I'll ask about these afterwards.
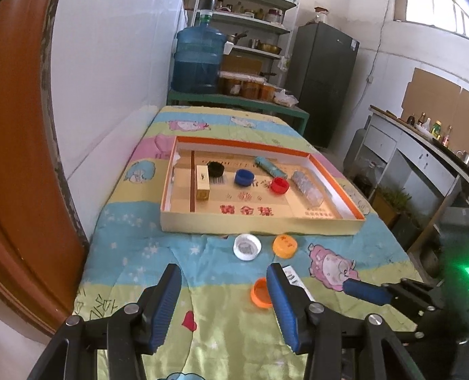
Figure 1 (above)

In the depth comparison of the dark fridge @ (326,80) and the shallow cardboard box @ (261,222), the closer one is the shallow cardboard box.
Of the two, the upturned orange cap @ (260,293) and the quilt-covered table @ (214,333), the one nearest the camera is the quilt-covered table.
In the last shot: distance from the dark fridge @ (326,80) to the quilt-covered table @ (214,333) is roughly 235.5cm
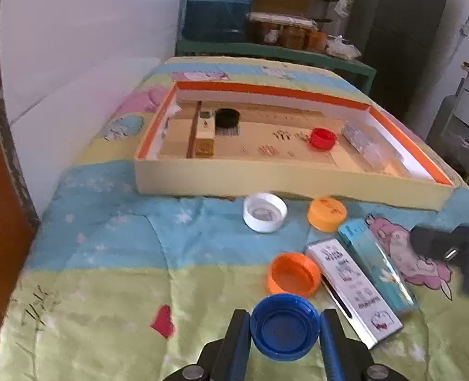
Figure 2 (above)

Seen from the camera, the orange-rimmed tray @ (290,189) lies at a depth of 22.2cm.
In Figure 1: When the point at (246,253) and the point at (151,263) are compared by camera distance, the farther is the point at (246,253).
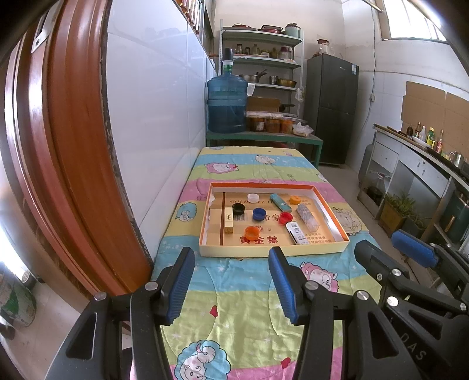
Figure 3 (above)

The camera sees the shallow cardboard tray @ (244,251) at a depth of 30.4cm.
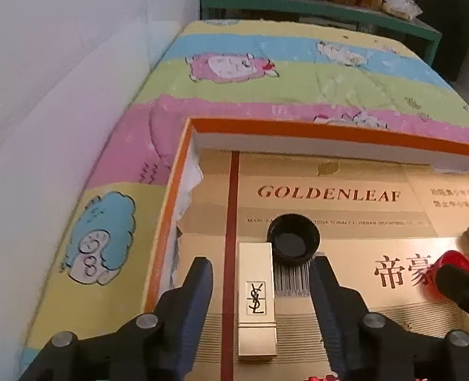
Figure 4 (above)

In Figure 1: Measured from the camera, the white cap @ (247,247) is 23.2cm away.
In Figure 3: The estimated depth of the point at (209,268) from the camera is 29.6cm.
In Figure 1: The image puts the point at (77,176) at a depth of 17.5cm.
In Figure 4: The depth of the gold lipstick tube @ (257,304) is 13.0cm.
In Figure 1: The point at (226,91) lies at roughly 107.8cm from the camera.
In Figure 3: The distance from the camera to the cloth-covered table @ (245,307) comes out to 23.7cm.
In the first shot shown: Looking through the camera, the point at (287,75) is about 200.4cm away.
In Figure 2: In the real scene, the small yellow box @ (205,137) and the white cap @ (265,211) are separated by 9.6cm, point to point.
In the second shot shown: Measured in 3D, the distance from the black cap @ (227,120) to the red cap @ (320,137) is 10.7cm.
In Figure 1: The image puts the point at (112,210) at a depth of 23.7cm.
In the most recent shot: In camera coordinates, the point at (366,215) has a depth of 18.9cm.
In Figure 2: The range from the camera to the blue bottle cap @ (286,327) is 10.9cm.
